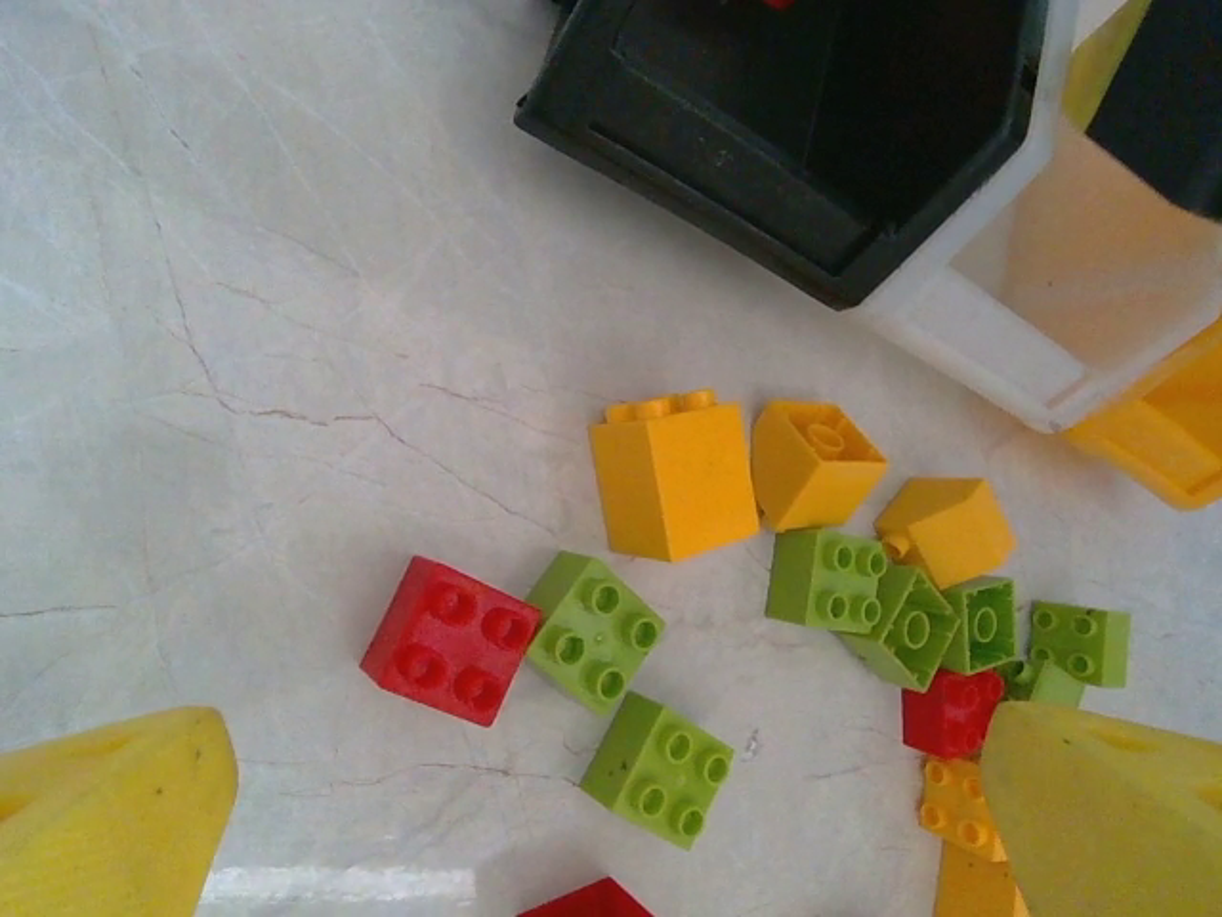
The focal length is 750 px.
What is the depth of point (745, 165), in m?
0.200
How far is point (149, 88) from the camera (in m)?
0.166
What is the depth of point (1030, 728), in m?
0.084
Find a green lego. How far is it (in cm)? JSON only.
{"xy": [825, 572], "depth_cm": 24.3}
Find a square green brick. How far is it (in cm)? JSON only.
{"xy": [659, 768], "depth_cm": 20.9}
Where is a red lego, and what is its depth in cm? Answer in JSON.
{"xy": [451, 640], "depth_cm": 18.0}
